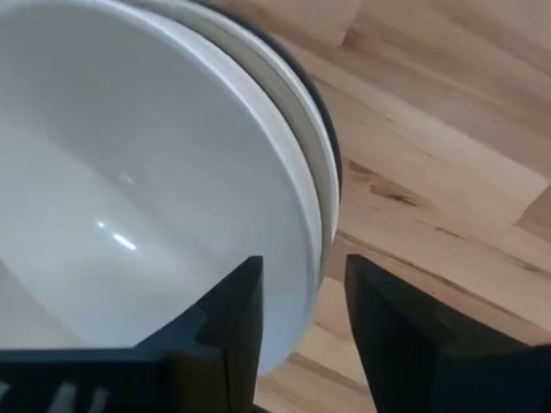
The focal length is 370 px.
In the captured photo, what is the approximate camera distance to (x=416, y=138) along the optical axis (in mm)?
215

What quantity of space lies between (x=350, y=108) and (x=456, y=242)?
0.11m

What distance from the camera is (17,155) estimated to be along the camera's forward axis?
0.472 feet

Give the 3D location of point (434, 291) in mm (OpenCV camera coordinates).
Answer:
(112, 60, 262)

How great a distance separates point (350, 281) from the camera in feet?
0.33

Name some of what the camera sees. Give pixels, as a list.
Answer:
- black bowl [331,129]

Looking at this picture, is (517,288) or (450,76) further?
(517,288)

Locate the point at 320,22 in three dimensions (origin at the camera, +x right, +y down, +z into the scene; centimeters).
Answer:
(2.4, -9.7, 19.6)

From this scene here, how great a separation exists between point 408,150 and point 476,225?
67 mm

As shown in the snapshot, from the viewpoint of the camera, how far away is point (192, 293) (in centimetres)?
16.2

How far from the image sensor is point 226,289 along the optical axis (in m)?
0.08

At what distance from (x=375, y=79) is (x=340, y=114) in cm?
2.7

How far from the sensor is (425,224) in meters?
0.24

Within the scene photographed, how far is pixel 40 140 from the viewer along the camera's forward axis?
145mm

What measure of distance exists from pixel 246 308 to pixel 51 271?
127 mm

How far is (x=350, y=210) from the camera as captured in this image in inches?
9.64

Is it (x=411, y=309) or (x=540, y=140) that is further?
(x=540, y=140)

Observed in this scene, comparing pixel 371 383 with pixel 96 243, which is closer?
pixel 371 383
